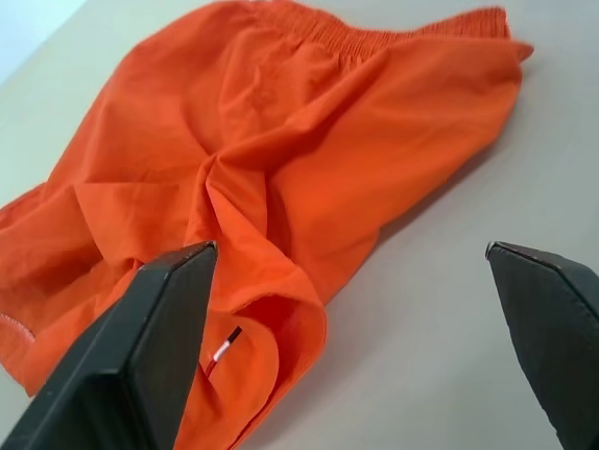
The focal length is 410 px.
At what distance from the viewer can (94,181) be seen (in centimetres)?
27.9

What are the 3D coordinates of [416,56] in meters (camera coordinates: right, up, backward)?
(0.068, 0.098, -0.238)

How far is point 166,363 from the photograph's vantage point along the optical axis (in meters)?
0.070

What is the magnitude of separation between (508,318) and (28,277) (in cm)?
29.6

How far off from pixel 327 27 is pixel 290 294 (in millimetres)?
234

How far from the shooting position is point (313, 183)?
9.46 inches

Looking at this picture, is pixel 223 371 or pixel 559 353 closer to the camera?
pixel 559 353

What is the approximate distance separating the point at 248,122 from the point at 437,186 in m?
0.141

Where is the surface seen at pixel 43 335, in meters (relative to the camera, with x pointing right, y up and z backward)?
(-0.158, -0.069, -0.255)

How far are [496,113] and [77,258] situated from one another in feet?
0.913

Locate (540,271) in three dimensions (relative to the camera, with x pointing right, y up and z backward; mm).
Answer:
(48, -9, -79)

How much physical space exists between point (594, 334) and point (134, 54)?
32.5cm

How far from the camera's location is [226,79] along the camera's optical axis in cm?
31.6

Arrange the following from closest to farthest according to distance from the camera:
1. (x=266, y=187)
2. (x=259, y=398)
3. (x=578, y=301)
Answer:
(x=578, y=301) < (x=259, y=398) < (x=266, y=187)

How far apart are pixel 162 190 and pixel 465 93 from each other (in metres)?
0.199

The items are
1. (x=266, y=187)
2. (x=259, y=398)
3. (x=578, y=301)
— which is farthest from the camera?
(x=266, y=187)

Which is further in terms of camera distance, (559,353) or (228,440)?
(228,440)

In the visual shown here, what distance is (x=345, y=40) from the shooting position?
30.8 cm

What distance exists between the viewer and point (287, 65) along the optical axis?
12.30 inches

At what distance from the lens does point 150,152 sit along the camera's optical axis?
289mm

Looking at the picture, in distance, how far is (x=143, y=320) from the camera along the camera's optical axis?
0.065 m

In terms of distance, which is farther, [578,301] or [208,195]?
[208,195]

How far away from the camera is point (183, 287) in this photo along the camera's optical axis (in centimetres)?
7.8
